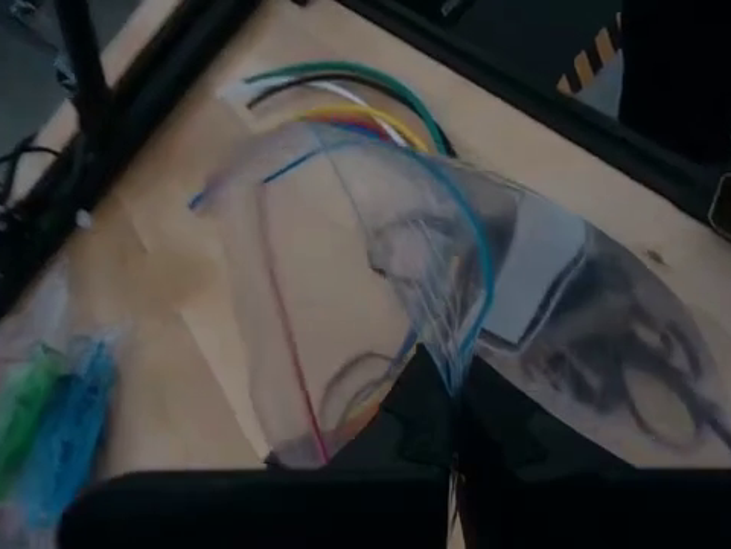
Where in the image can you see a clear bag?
(527, 290)

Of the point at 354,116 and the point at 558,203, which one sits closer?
the point at 558,203

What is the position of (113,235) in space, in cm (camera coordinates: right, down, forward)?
(-21.7, -3.4, 44.6)

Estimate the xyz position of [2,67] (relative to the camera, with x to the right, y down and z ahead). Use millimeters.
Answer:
(-1771, -1011, 2565)

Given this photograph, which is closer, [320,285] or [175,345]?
[320,285]

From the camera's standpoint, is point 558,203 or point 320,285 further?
point 320,285

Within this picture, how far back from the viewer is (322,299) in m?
0.30

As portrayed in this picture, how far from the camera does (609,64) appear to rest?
102.1 centimetres

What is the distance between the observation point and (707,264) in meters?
0.20

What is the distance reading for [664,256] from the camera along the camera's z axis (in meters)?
0.21

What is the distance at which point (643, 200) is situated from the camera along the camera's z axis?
0.22 meters

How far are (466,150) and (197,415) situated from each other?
23.8 cm

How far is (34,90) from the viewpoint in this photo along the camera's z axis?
7.548ft

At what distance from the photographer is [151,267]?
1.322 feet

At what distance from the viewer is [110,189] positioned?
472mm

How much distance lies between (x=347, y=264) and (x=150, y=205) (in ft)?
0.73

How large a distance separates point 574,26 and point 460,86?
3.137ft

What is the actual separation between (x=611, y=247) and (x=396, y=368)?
122 millimetres
